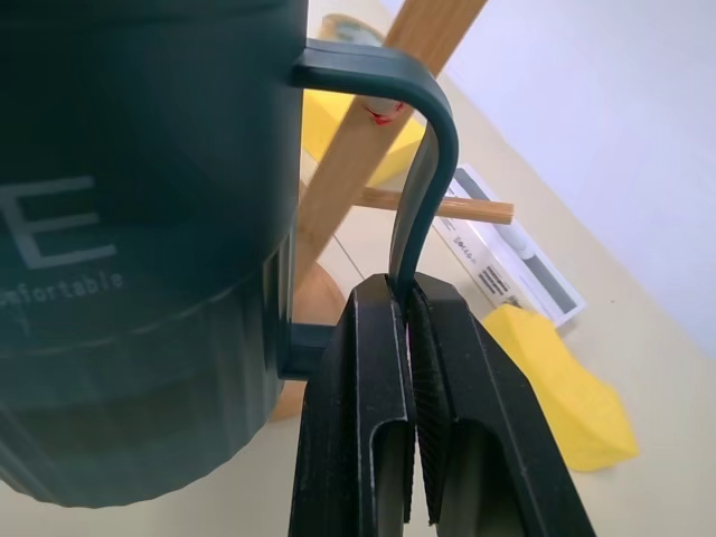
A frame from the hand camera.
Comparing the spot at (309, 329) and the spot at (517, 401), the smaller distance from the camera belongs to the spot at (517, 401).
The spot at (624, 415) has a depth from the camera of 12.3 in.
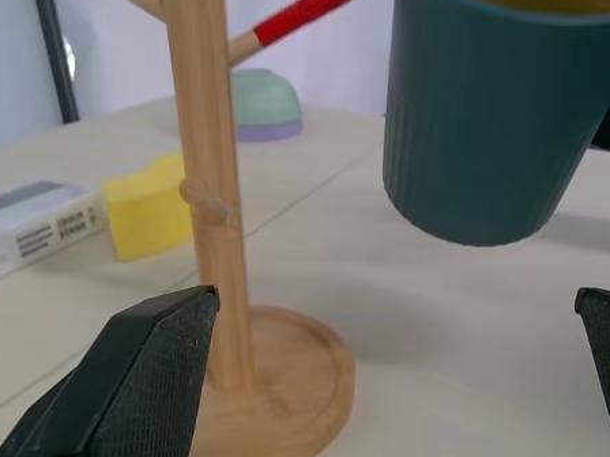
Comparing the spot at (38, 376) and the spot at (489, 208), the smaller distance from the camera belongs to the spot at (489, 208).
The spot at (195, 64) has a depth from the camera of 7.8 in.
